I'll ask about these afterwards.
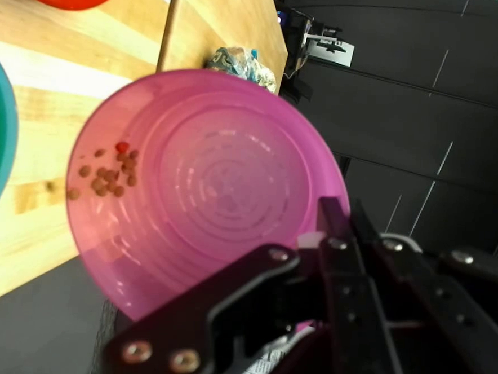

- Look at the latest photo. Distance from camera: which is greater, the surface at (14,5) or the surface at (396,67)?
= surface at (396,67)
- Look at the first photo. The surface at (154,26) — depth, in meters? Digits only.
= 0.488
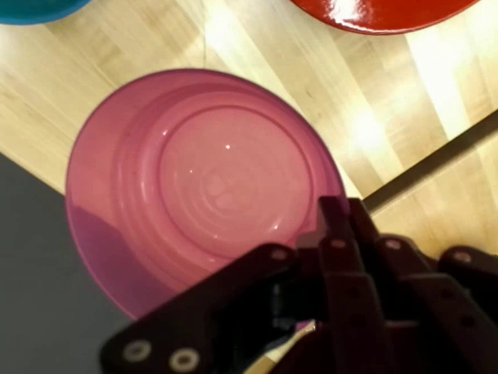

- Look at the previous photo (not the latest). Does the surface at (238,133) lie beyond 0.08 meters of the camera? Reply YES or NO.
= YES.
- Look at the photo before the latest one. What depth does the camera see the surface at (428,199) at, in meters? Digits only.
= 5.441
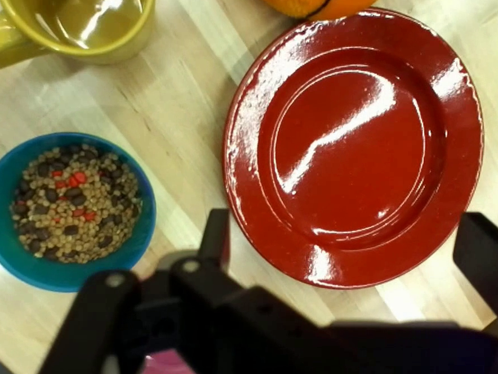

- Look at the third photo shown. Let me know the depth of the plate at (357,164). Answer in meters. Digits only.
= 0.392
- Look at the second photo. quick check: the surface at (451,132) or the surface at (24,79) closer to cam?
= surface at (24,79)
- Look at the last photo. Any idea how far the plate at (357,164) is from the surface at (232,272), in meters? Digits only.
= 0.157
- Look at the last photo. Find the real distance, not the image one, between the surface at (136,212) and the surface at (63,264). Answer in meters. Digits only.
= 0.069
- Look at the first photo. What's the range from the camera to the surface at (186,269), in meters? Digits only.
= 0.187
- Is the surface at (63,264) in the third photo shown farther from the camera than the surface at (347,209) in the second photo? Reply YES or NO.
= YES.
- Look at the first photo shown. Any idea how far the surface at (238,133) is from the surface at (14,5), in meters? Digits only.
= 0.201
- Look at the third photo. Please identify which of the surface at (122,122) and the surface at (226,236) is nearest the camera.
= surface at (226,236)
